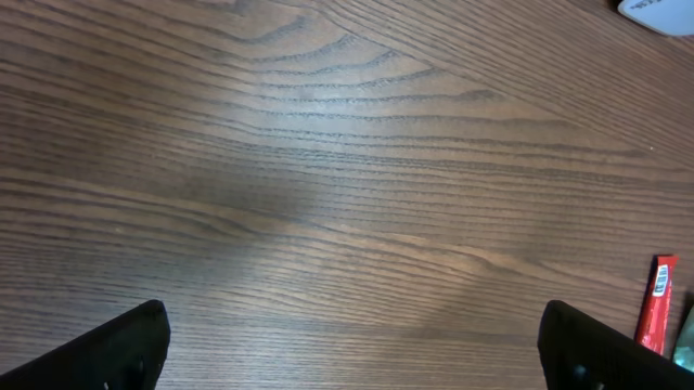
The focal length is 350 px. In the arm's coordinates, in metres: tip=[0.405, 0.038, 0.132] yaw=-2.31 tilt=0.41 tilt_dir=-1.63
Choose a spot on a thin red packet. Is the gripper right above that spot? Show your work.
Thin red packet: pixel (656, 308)
Spot straight below the gripper: (275, 206)
Error right in the picture ≈ 0.399 m
Error up in the picture ≈ -0.137 m
Picture right, in the arm's axes = (cos(yaw), sin(yaw)) = (cos(-2.31), sin(-2.31)) = (-0.674, -0.739)
Picture up, in the arm's axes = (-sin(yaw), cos(yaw)) = (0.739, -0.674)
Move = error right × picture right + error up × picture up = 0.399 × (-0.674, -0.739) + (-0.137) × (0.739, -0.674) = (-0.370, -0.203) m
New position = tip + move = (0.405, 0.038) + (-0.370, -0.203) = (0.035, -0.165) m
Distance to move = √((-0.370)² + (-0.203)²) = 0.422 m
Lined up (within 0.02 m)? 0.422 ≥ 0.02, so no
